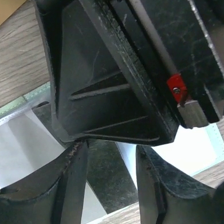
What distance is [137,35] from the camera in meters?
0.070

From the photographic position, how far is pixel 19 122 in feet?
0.522

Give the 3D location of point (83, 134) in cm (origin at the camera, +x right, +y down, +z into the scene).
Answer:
(-1.4, 1.2, 12.8)

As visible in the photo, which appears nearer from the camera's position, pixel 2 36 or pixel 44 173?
pixel 44 173

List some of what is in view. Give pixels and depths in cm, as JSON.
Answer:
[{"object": "sage-green card holder", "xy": [4, 149], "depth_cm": 16.2}, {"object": "black credit card", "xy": [109, 175], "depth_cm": 16.3}]

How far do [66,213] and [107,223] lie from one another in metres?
0.111

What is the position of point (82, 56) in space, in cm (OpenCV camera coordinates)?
(-1.2, -2.3, 10.2)

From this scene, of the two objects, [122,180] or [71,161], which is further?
[122,180]

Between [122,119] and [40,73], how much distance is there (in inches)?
2.75

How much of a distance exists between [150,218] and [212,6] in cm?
6.9

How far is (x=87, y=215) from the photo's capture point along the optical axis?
0.170m

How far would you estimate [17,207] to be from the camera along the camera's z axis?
1.74 inches

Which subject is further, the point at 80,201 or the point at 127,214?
the point at 127,214

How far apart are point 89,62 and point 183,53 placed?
0.050 metres

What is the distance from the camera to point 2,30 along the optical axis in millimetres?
146

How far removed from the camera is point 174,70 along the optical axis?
0.071 meters

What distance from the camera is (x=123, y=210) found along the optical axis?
180 millimetres

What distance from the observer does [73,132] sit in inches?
5.27
